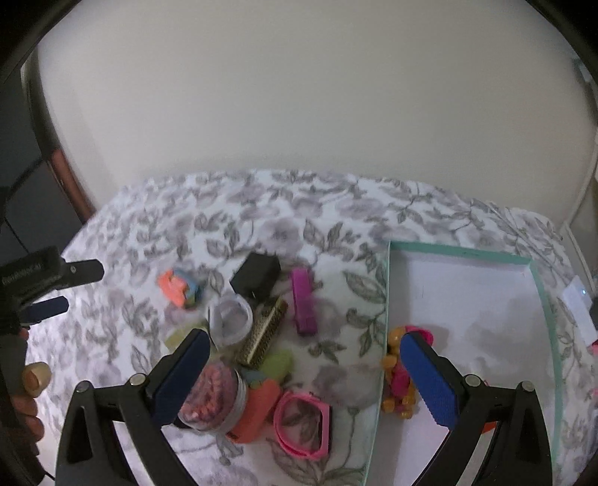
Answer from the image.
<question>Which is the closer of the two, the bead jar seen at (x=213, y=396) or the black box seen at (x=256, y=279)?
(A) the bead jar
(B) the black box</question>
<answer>A</answer>
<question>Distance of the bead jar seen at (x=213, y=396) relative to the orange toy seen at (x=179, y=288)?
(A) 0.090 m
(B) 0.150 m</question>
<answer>B</answer>
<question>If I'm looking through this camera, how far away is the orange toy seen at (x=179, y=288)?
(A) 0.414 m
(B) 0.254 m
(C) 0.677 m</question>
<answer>B</answer>
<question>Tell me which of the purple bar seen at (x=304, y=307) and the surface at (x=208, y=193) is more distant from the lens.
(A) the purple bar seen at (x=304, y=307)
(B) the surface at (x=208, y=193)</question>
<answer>B</answer>
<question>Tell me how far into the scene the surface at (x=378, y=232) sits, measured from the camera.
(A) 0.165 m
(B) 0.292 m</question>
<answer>B</answer>
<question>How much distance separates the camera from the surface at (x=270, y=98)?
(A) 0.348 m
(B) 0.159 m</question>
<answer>A</answer>
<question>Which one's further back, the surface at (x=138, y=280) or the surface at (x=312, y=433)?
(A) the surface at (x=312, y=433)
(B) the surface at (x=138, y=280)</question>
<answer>B</answer>
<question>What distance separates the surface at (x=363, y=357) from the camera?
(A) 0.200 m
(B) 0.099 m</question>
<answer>A</answer>
